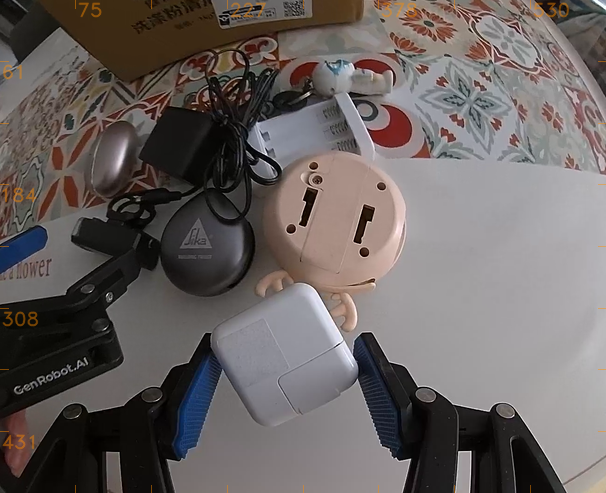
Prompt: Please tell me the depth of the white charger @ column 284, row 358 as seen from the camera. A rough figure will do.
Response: 89 mm

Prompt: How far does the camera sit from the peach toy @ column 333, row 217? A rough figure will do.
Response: 124 mm

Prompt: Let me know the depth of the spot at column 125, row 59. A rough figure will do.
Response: 173 mm

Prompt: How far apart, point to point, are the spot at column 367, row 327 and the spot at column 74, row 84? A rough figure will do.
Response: 432 mm

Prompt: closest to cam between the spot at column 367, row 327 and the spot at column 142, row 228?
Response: The spot at column 367, row 327

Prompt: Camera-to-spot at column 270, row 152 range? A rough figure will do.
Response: 167 mm

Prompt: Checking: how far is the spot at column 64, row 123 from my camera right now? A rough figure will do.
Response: 225 mm

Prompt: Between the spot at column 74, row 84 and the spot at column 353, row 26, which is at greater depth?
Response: The spot at column 74, row 84

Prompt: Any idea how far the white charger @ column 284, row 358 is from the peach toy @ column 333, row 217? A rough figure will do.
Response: 63 mm

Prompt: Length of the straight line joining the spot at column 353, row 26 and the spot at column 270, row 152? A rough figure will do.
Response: 146 mm

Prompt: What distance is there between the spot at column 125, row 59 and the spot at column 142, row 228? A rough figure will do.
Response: 157 mm

